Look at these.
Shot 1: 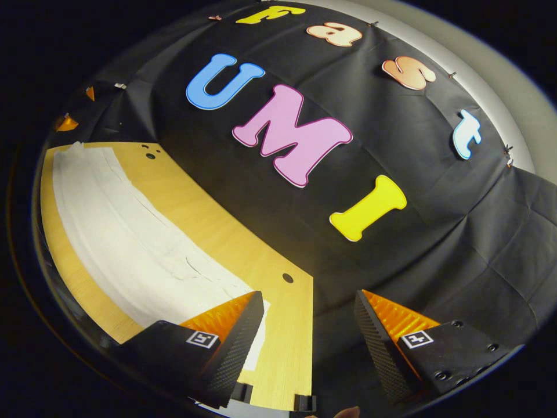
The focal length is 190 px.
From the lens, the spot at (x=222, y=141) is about 69.8 cm away.
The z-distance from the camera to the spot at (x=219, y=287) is 45.2 cm.
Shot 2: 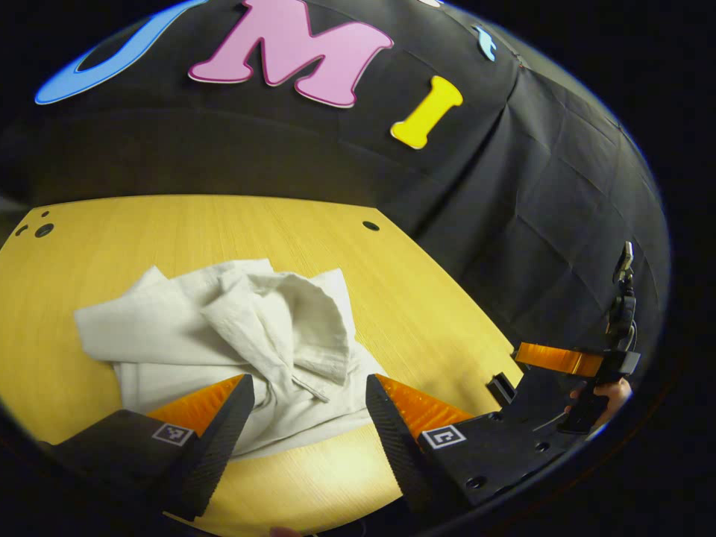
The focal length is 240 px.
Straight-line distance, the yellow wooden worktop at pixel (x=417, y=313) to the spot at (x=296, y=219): 36.3 cm.
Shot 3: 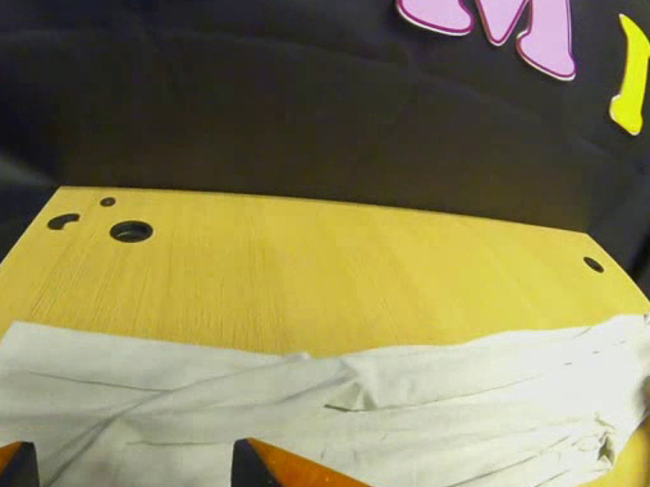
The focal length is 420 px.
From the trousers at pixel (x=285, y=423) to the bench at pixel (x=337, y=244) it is 32.8 cm.
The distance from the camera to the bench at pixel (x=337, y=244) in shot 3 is 56.1 cm.
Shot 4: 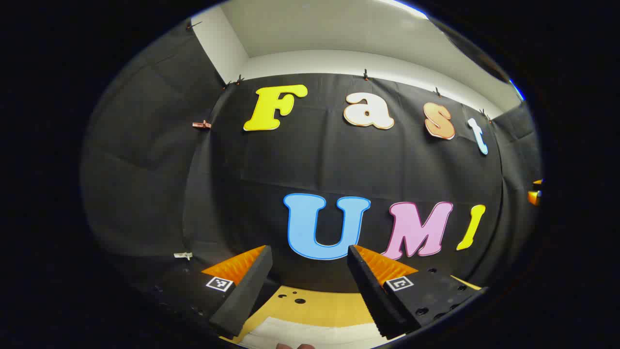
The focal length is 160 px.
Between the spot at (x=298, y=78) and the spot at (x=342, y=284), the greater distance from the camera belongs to the spot at (x=298, y=78).
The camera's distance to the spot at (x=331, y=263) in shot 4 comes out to 57.4 cm.
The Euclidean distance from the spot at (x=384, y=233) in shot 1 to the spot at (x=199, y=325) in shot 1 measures 71.0 cm.
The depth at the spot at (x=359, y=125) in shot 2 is 44.6 cm.
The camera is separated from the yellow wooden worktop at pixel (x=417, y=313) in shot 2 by 46.6 cm.
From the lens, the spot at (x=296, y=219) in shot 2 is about 53.8 cm away.
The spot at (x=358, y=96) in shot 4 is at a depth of 66.4 cm.
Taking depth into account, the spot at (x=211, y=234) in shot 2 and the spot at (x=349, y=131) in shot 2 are 39.0 cm apart.
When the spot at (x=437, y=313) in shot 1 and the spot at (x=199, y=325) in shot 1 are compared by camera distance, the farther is the spot at (x=437, y=313) in shot 1.
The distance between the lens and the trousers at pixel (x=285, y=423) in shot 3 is 26.6 cm.
